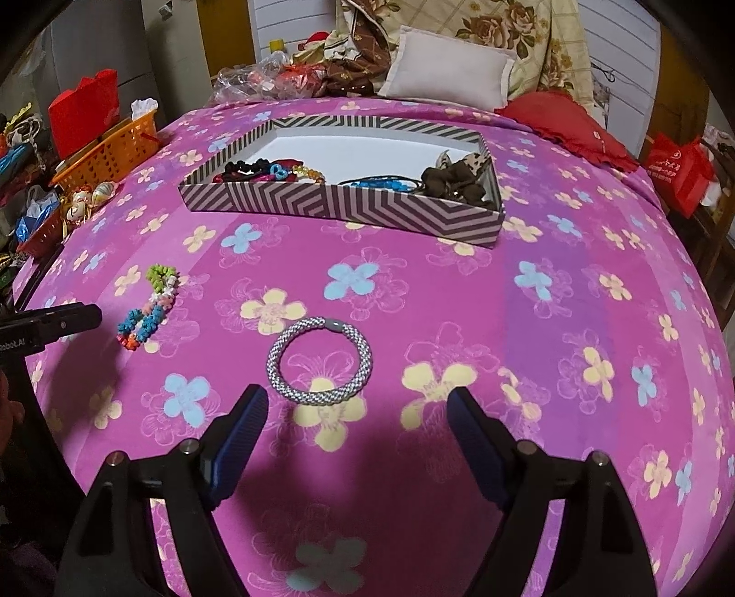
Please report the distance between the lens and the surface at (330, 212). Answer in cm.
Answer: Approximately 23.1 centimetres.
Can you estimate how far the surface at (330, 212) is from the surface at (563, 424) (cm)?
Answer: Approximately 23.7 centimetres.
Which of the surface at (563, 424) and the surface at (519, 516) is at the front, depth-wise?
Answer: The surface at (519, 516).
